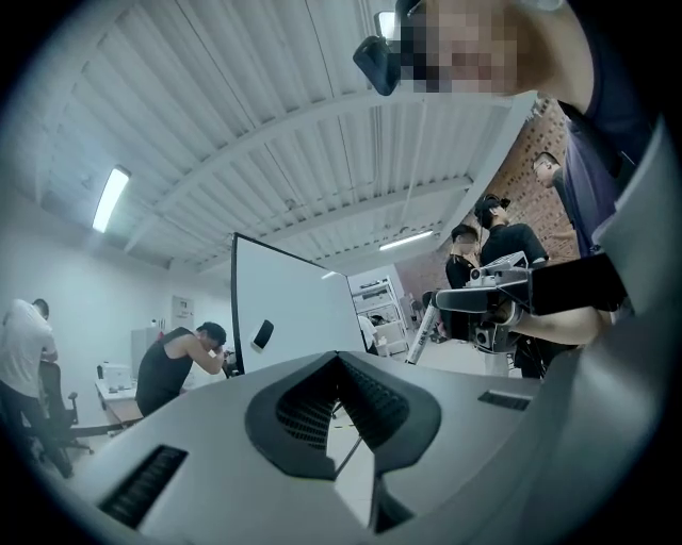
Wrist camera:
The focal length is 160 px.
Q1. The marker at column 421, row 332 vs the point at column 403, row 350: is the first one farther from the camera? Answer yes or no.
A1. no

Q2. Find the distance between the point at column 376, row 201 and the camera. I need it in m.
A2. 2.457 meters

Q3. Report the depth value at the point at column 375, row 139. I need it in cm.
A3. 152.3 centimeters

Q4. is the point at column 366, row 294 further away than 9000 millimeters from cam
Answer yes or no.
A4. no

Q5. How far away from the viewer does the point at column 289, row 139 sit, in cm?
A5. 133.7 centimeters

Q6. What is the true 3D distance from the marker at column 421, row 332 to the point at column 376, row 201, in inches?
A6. 102.8 inches

